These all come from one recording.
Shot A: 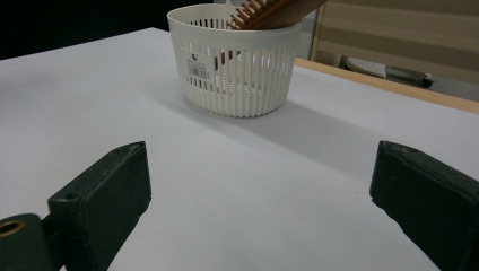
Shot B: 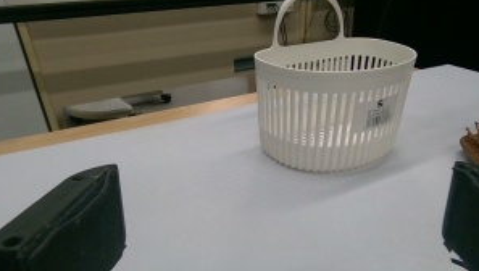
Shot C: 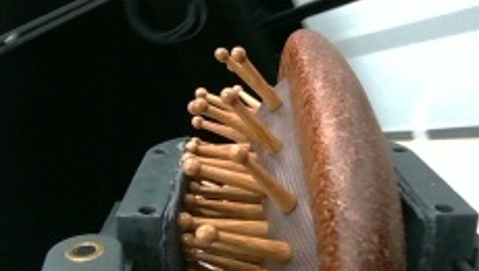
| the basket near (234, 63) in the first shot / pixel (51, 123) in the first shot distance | 8.7 inches |
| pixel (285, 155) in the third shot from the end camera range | 9.5 inches |
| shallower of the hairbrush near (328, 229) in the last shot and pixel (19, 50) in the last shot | The hairbrush near (328, 229) in the last shot |
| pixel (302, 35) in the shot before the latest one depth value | 69.5 inches |
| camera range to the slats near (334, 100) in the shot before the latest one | 11.8 inches |
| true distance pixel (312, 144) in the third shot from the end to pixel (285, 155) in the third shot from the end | 1.4 inches |
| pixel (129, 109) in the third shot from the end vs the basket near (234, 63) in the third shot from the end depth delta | 2.5 inches |
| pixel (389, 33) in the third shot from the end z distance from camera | 47.0 inches |
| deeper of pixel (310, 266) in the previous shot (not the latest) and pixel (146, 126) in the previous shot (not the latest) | Pixel (146, 126) in the previous shot (not the latest) |
